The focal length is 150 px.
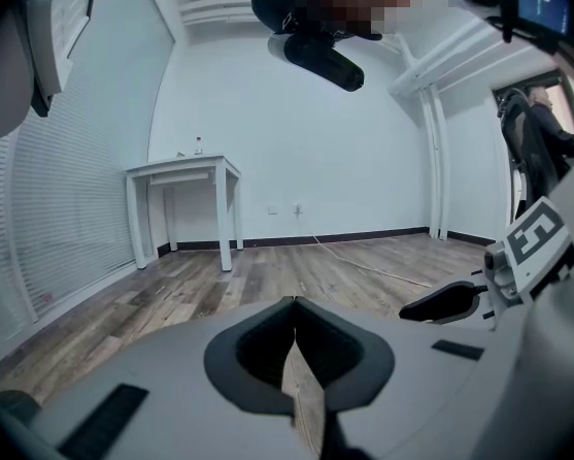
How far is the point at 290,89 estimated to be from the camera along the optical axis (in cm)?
130.0

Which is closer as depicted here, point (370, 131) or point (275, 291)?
point (275, 291)

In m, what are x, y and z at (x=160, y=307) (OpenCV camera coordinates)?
(-0.577, 0.367, 0.562)

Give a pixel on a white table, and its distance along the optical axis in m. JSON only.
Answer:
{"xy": [181, 170], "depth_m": 0.882}

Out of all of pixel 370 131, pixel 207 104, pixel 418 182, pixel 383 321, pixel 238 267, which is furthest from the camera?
pixel 418 182

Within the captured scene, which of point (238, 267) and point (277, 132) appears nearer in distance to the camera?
point (238, 267)

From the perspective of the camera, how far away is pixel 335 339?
0.232ft

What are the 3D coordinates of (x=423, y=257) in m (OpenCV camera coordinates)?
(1.112, 0.247, 1.022)

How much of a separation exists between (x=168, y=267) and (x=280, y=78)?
2.147 m

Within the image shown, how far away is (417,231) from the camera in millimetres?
1829

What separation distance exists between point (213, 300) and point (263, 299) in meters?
0.236

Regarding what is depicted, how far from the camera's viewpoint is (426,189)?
1.744 m

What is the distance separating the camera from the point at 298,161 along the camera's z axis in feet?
4.844

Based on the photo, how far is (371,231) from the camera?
1.733 m

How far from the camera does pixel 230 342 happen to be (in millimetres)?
62

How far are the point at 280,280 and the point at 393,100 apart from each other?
8.525ft

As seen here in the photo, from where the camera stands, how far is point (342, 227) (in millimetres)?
1676

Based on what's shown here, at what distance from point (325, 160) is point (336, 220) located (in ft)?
2.169
